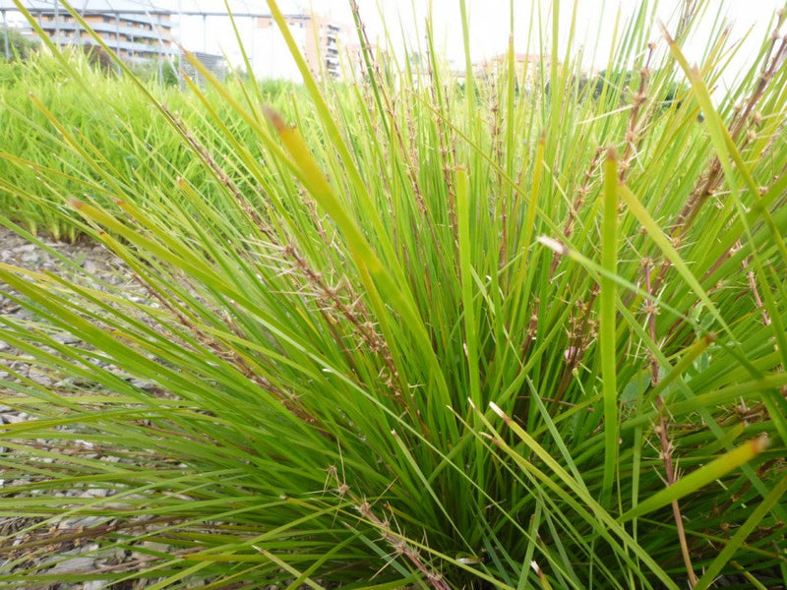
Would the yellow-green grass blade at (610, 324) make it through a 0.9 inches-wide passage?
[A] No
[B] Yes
[B] Yes

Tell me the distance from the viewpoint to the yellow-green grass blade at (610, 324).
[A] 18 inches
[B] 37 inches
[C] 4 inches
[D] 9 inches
[A] 18 inches

